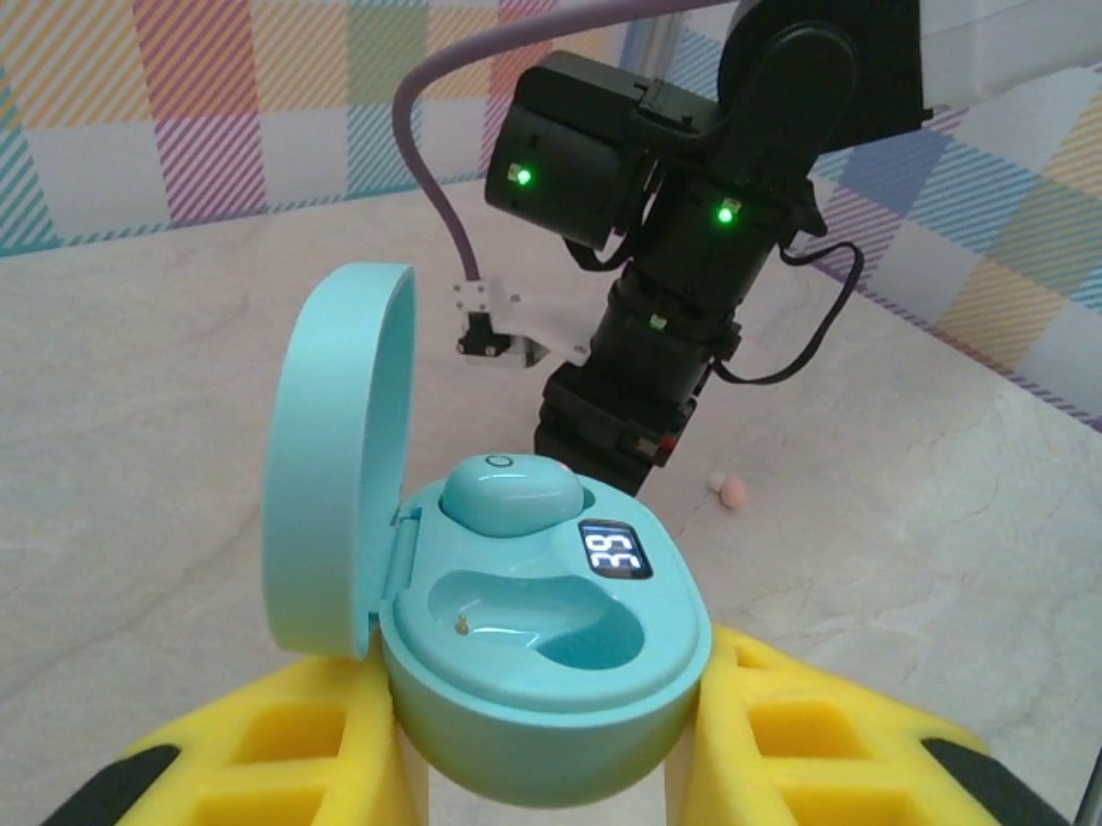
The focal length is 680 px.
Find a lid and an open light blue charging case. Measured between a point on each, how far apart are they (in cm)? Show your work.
Lid: at (336, 455), depth ≈ 5.7 cm
Open light blue charging case: at (548, 690), depth ≈ 6.4 cm
Offset across the image ≈ 2.9 cm
Depth offset = 6.4 − 5.7 = 0.7 cm
Distance = √(offset across the image² + depth offset²) = √(2.9² + 0.7²) = 3.0 cm
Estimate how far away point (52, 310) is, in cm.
46.5
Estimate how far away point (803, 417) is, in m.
0.543
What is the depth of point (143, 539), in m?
0.348
